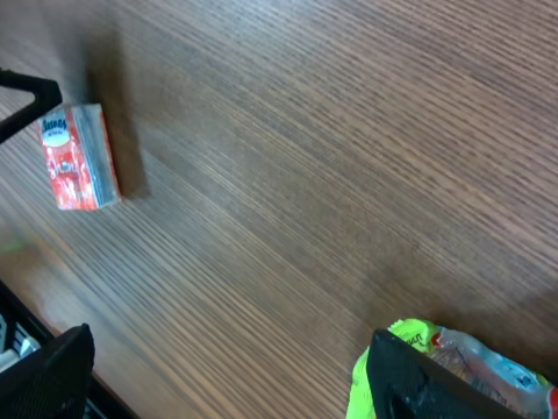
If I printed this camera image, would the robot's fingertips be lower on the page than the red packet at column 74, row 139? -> Yes.
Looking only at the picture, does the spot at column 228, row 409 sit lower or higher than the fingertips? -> In the picture, the spot at column 228, row 409 appears lower than the fingertips.
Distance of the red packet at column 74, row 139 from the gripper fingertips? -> Distance is 0.218 m.
